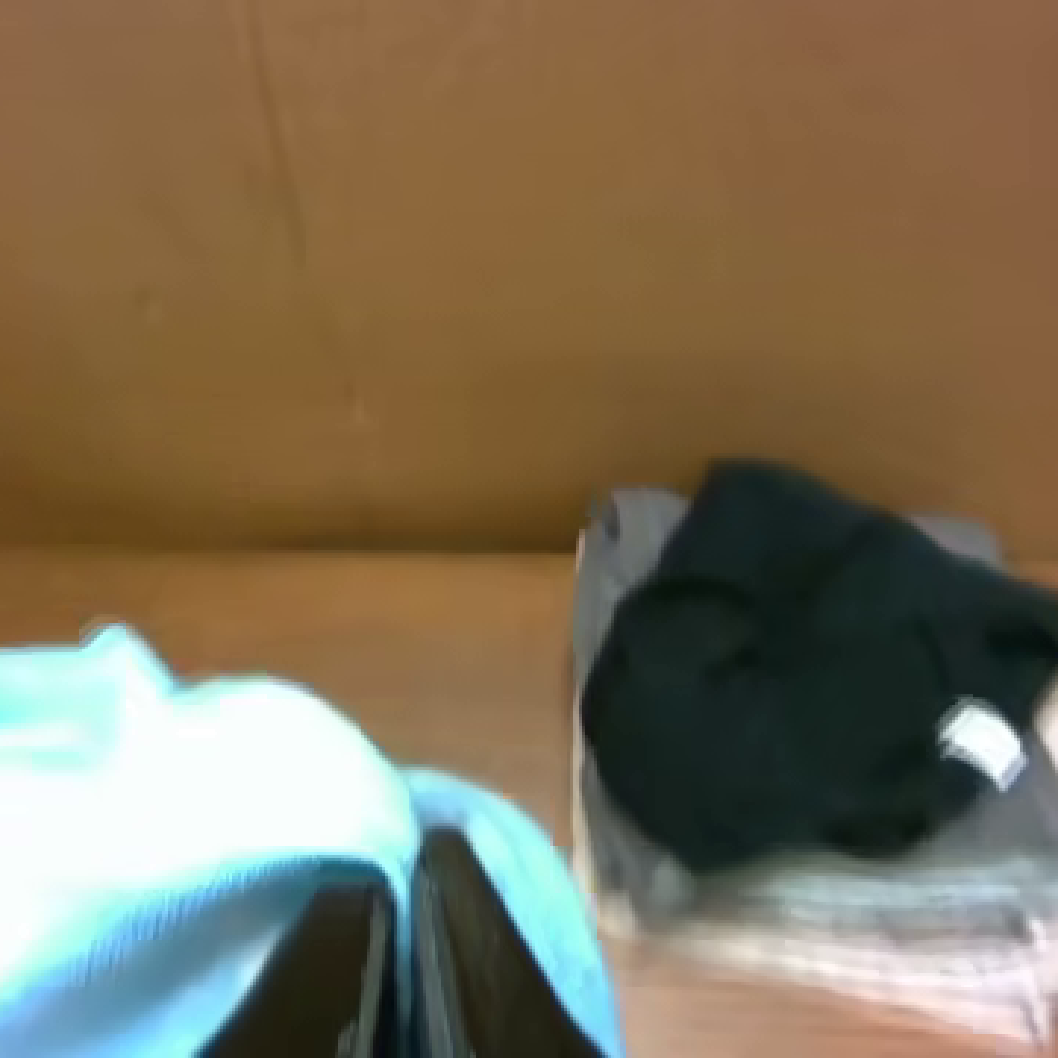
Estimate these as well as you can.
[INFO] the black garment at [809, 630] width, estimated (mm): 203
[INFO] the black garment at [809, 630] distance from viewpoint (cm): 52.0
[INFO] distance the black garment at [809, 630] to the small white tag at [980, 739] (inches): 3.9
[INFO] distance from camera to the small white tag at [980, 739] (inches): 19.4
